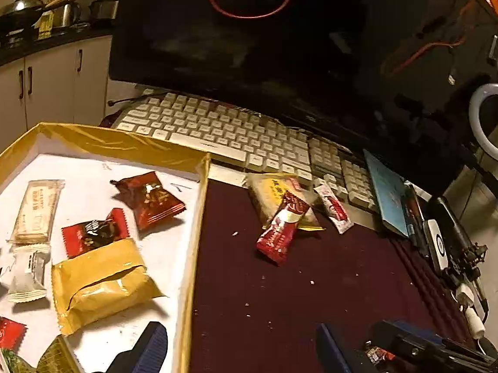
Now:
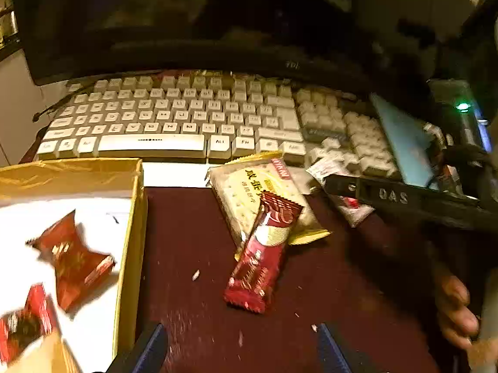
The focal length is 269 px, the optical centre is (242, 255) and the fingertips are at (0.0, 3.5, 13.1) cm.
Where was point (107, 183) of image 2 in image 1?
[175, 163]
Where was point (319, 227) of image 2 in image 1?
[318, 224]
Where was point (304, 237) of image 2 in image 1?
[307, 227]
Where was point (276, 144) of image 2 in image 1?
[292, 169]
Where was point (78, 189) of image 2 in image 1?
[150, 162]
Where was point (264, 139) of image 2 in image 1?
[285, 164]
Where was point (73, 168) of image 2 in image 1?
[155, 144]
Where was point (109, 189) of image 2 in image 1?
[176, 168]
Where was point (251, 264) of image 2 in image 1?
[274, 230]
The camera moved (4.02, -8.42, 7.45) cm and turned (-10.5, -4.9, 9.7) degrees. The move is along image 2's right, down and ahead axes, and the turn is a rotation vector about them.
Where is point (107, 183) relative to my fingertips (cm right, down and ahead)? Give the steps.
In image 1: (175, 163)
Lens distortion: too large to triangulate
Depth by eye: about 20.2 cm
Right of the camera: about -11.5 cm
Down from the camera: about -6.1 cm
From the fingertips = (right, down, depth) - fingertips = (-11.5, -6.1, 20.2) - (0.0, 3.5, 13.1) = (-11.5, -9.6, 7.1) cm
Would closing now pinch that exact spot? no
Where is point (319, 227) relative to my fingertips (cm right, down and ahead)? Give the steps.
In image 1: (318, 224)
Lens distortion: small
With the camera's turn undone = (318, 224) rotated by (10.5, 4.9, -9.7) degrees = (336, 155)
Parallax in y = 155 - 227 = -72 px
Pixels from centre = 155 - 255 = -100 px
Depth = (focal length * move down - pixels from centre * move ahead) / parallax = (269 * (-8.42) - (-100) * 7.45) / (-72) = (-2264.98 - (-745)) / (-72) = -1519.98 / (-72) = 21.1 cm
Right of the camera: about 6.2 cm
Down from the camera: about -2.3 cm
From the fingertips = (right, down, depth) - fingertips = (6.2, -2.3, 21.1) - (0.0, 3.5, 13.1) = (6.2, -5.8, 8.0) cm
Would closing now pinch that exact spot? no
